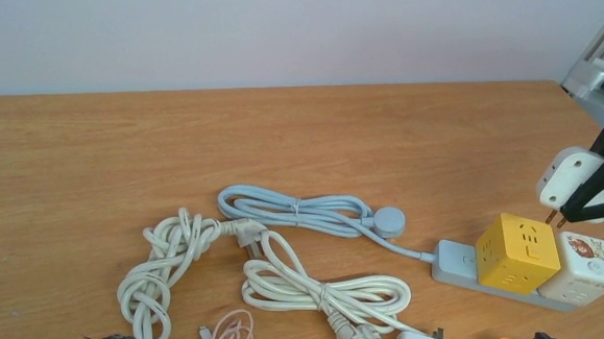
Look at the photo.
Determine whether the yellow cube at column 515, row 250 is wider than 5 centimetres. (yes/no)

yes

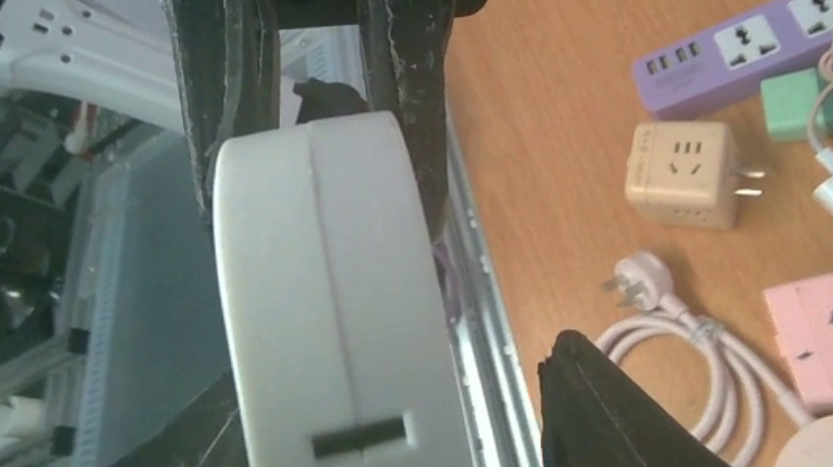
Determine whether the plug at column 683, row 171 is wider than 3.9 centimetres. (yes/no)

yes

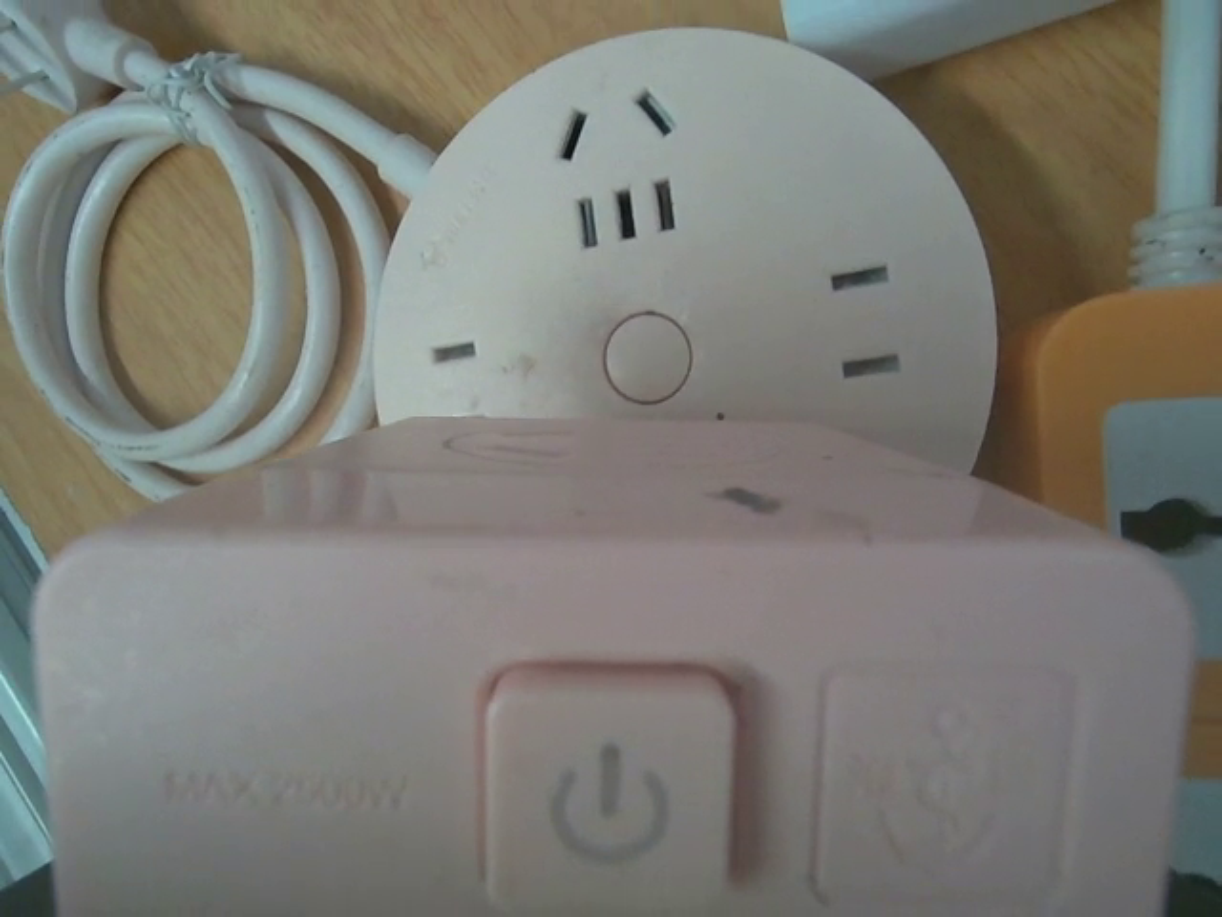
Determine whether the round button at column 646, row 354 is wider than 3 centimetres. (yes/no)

no

